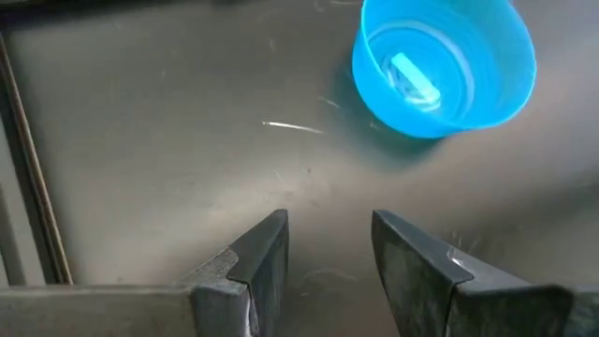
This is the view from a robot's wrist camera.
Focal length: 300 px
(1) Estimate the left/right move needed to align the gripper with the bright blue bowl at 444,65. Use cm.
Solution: 10.4 centimetres to the right
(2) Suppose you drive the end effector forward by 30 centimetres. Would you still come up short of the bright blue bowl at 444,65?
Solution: no
